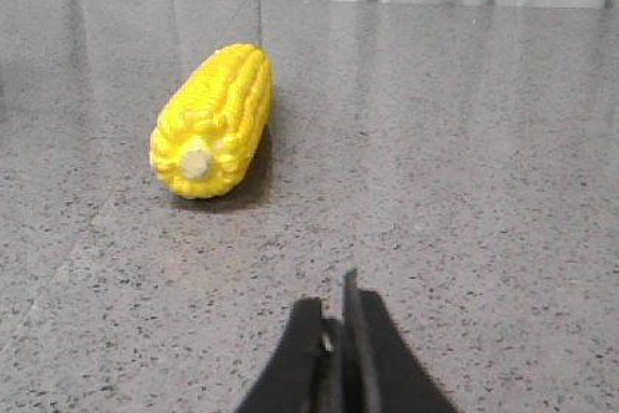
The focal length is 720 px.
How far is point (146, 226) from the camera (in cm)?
32.7
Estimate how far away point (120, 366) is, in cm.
24.3
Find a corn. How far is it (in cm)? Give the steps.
Pixel: (207, 133)
Edges: (169, 101), (259, 137)
Span in the image = √((259 - 169)² + (137 - 101)²) = 97 px
Physical span ≈ 4.6 cm
Distance from the camera = focal length · physical span / span in the image = 720 · 4.6 / 97 = 34.1 cm
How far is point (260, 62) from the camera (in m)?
0.43
